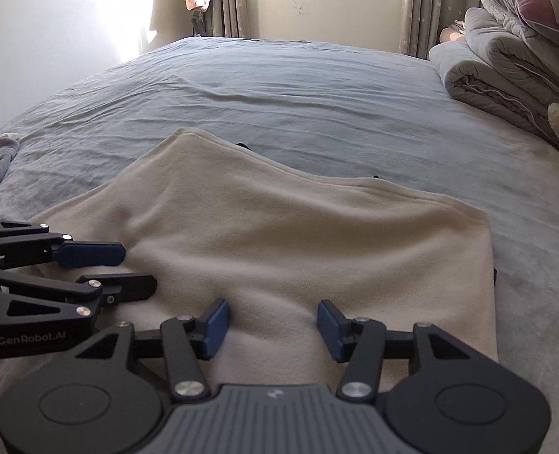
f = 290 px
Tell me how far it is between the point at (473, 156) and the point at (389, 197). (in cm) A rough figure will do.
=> 25
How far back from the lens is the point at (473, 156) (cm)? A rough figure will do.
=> 34
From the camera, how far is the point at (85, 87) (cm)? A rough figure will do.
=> 76
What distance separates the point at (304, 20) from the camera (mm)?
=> 2007
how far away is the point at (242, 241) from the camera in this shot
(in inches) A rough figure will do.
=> 8
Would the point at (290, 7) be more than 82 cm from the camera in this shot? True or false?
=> true
